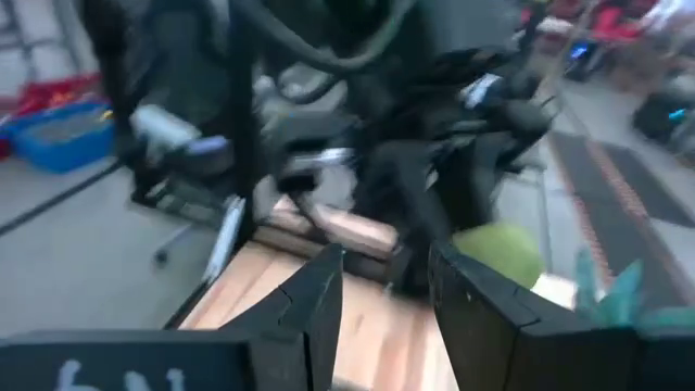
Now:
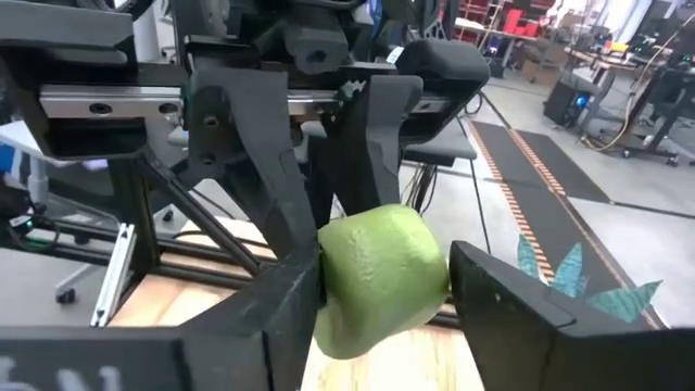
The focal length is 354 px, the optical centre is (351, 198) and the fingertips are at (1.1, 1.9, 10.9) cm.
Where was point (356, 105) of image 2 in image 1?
[464, 153]
